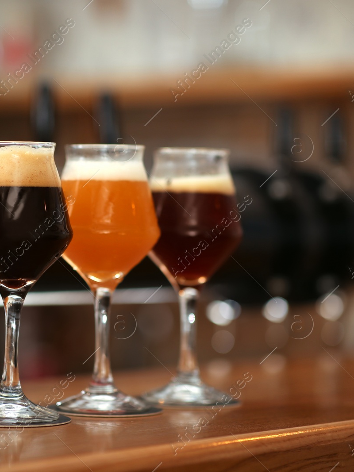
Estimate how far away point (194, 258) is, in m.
1.597
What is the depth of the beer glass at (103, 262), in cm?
151.2
